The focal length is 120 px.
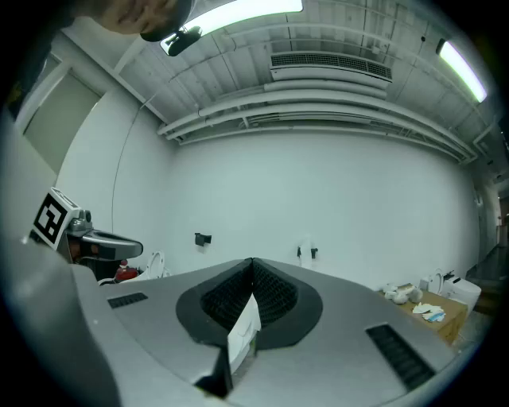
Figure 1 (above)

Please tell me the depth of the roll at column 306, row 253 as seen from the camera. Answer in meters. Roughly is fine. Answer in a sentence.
The distance from the camera to the roll at column 306, row 253 is 1.0 meters.
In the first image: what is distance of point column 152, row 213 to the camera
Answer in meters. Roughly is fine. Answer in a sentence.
Relative to the camera, point column 152, row 213 sits at a depth of 1.5 meters.
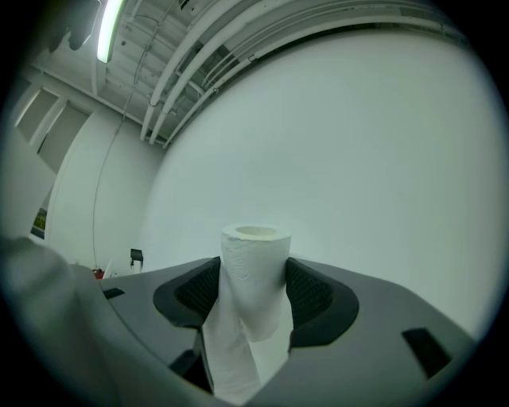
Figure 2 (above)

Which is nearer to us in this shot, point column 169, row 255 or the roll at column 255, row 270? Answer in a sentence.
Comparing point column 169, row 255 with the roll at column 255, row 270, the nearer to the camera is the roll at column 255, row 270.
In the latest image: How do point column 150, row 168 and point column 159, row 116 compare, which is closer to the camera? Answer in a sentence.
Weighing point column 150, row 168 against point column 159, row 116 for camera distance, the nearer is point column 159, row 116.
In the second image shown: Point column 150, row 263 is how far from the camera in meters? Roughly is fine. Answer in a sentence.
Point column 150, row 263 is at a depth of 0.5 meters.
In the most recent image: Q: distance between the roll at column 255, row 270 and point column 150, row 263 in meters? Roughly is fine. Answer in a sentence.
The direct distance between the roll at column 255, row 270 and point column 150, row 263 works out to 0.8 meters.
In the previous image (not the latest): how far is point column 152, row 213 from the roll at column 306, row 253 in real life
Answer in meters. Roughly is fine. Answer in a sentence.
Going straight from the roll at column 306, row 253 to point column 152, row 213 covers 2.1 meters.
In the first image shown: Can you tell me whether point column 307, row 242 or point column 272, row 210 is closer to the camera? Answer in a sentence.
Comparing how far point column 307, row 242 and point column 272, row 210 are from the camera, the nearer is point column 307, row 242.
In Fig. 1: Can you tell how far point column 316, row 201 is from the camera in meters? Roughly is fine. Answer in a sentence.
From where the picture was taken, point column 316, row 201 is about 1.1 meters away.
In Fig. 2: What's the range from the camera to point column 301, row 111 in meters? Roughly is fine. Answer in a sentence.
The photo places point column 301, row 111 at a depth of 0.2 meters.
